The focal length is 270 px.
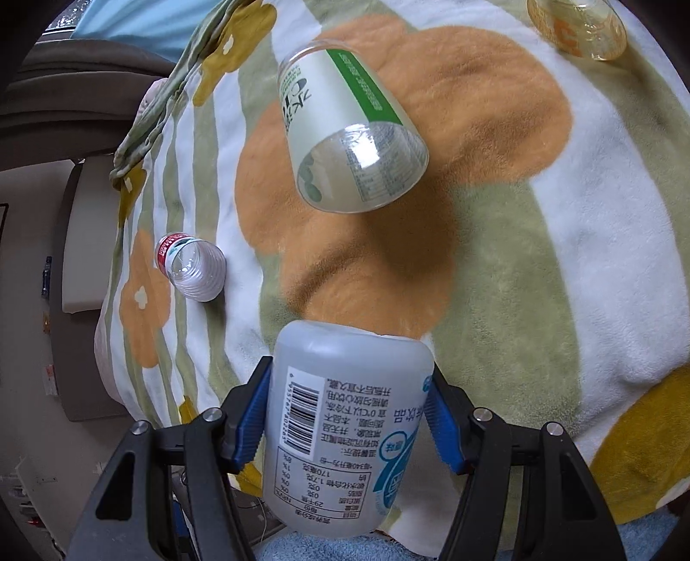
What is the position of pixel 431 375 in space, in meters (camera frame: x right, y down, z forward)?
(0.030, 0.029, 0.087)

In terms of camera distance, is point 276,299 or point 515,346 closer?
point 515,346

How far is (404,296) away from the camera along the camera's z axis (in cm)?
12.9

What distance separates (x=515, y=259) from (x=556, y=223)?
2.4 cm

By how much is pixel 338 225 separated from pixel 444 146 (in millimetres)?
75

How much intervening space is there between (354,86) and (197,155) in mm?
307

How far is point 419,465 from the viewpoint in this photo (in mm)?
122

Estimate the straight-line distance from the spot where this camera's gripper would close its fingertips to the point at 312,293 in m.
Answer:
0.056

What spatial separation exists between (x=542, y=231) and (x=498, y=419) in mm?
73

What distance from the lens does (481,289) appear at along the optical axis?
0.335 ft

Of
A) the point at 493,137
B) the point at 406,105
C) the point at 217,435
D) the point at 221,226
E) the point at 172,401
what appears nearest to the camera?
the point at 217,435

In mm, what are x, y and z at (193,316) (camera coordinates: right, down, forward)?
(-189, 29, 287)

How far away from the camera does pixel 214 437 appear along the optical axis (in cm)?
6.4

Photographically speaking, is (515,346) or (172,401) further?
(172,401)

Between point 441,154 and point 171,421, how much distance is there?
54.8 centimetres

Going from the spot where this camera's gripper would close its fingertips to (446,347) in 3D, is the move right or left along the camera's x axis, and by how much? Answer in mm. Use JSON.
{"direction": "right", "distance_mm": 45}

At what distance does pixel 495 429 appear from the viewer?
0.212ft

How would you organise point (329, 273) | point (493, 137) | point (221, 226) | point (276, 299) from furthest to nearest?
point (221, 226), point (276, 299), point (329, 273), point (493, 137)

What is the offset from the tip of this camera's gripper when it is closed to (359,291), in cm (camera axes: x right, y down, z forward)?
(0.6, -3.7, 1.7)

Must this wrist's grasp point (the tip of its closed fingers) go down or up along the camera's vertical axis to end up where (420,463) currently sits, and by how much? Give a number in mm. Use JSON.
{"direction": "down", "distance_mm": 59}

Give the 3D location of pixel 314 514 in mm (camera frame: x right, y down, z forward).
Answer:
(-11, 76, 67)

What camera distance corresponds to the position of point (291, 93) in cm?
9.6

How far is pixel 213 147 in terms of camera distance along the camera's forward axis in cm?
25.5

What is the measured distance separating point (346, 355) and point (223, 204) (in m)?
0.232

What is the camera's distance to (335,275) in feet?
0.509

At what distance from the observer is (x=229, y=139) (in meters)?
0.233

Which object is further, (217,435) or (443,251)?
(443,251)
